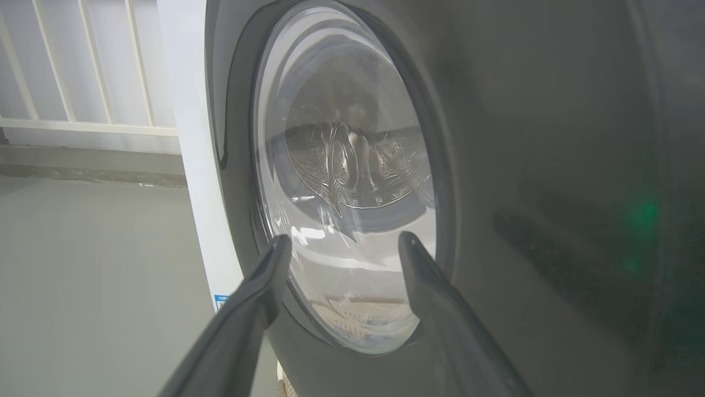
Q1. Between point (106, 190) and point (109, 227), which is at greater depth?
A1. point (106, 190)

Q2. need distance point (70, 169) to point (73, 38)
[inches]
A2. 20.4

Q3. What depth does the camera see point (81, 157) at in inches?
A3. 45.6

Q4. What's nearer the camera in this picture, point (73, 38) or point (201, 108)?
A4. point (201, 108)

Q5. Point (158, 86) to point (106, 190), how far in inches?
A5. 18.6

Q6. Depth estimate for point (70, 169), please. [inches]
A6. 42.7

Q7. depth of point (158, 86)
[inches]
A7. 41.2

Q8. What is the true 3D distance from point (201, 108) to point (81, 157) in inches?
A8. 49.4

